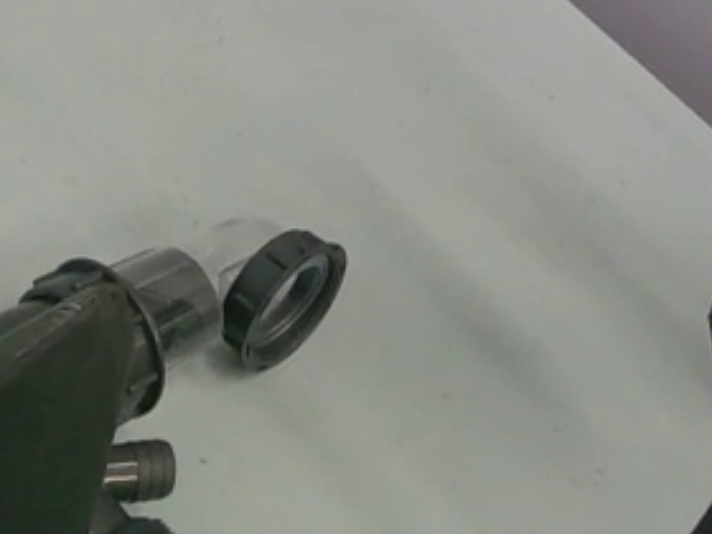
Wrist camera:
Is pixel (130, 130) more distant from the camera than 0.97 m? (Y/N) N
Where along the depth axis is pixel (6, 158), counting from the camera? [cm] around 48.6 cm
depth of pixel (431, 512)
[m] around 0.462 m
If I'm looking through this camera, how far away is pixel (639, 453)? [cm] around 53.9 cm
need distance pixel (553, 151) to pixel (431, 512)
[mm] around 310 mm
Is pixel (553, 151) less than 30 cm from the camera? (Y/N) N
